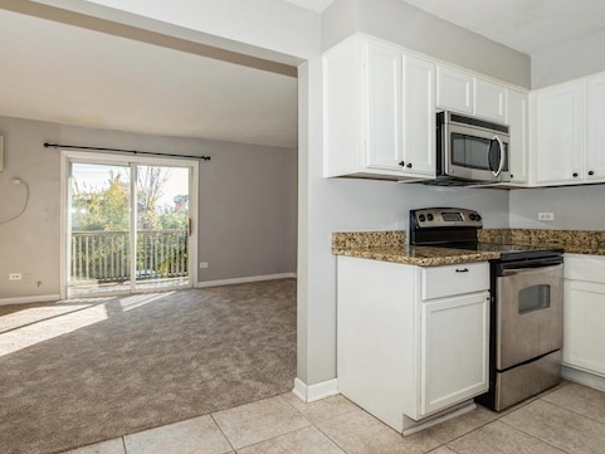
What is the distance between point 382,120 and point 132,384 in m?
2.43

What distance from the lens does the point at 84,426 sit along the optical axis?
1.84 metres

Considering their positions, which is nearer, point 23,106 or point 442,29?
point 442,29

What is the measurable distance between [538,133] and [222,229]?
14.6 ft

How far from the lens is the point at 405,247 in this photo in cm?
256

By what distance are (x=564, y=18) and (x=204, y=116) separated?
3.57 metres

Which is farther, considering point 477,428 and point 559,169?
point 559,169

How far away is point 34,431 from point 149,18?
2294 millimetres

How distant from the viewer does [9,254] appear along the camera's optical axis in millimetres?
4172

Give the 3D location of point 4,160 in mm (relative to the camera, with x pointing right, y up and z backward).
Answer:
(-3848, 858, -4090)

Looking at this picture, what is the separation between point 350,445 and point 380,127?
1750mm

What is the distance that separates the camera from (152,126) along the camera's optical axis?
4695 millimetres

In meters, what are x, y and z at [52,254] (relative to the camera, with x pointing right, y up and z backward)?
(-3.45, -0.38, -4.44)

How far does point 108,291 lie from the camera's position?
193 inches

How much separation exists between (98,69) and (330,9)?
2103 mm

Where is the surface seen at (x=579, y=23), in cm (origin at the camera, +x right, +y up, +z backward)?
(194, 145, -264)

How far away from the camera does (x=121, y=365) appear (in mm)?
2640

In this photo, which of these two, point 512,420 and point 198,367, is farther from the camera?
point 198,367

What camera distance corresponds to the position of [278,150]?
6507 millimetres

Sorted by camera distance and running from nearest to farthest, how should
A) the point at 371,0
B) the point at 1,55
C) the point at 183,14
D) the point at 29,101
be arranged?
the point at 183,14
the point at 371,0
the point at 1,55
the point at 29,101

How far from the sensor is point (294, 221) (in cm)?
678

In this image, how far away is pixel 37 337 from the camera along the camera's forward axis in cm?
312

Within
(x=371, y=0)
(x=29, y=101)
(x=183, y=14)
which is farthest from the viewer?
(x=29, y=101)
